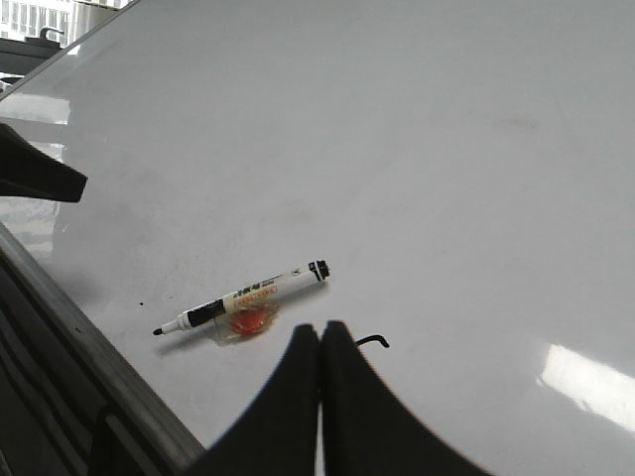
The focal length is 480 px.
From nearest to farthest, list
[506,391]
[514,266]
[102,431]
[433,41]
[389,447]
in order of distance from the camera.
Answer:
1. [389,447]
2. [506,391]
3. [514,266]
4. [102,431]
5. [433,41]

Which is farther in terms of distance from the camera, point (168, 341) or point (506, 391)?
point (168, 341)

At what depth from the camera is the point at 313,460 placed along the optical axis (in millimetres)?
64

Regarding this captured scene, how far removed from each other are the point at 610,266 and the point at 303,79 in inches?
14.68

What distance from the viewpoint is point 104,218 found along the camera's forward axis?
1.669 ft

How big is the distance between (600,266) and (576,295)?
26 mm

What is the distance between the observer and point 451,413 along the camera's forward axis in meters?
0.285

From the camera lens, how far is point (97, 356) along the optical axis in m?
0.389

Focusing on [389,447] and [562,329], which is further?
[562,329]

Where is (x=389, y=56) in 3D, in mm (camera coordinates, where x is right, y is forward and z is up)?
(74, 530, 186)

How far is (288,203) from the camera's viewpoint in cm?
43.9

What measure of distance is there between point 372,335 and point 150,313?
0.634 feet

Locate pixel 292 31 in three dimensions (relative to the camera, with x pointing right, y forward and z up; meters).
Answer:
(-0.038, 0.634, 0.255)

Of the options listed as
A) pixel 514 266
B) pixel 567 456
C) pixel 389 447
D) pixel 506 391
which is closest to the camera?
pixel 389 447

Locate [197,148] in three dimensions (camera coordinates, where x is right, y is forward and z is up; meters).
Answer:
(-0.137, 0.537, 0.088)

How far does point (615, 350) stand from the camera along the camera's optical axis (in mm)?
280

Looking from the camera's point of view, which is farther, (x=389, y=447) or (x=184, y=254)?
(x=184, y=254)

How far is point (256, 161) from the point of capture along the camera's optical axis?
1.610 ft

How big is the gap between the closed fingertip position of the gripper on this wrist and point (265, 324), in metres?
0.255

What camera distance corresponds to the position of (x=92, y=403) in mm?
416

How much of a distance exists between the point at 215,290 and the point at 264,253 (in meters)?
0.050

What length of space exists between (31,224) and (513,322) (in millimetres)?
505

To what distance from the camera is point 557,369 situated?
0.926ft

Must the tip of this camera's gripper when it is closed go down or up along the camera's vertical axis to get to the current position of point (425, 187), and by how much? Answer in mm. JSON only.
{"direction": "up", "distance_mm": 65}

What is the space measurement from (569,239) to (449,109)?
17.2 cm

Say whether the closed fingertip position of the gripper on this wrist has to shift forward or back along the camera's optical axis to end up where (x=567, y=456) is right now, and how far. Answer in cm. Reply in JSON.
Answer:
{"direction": "forward", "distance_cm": 13.7}

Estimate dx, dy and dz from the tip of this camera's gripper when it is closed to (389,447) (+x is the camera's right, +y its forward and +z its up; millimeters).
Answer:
(8, -52, 2)
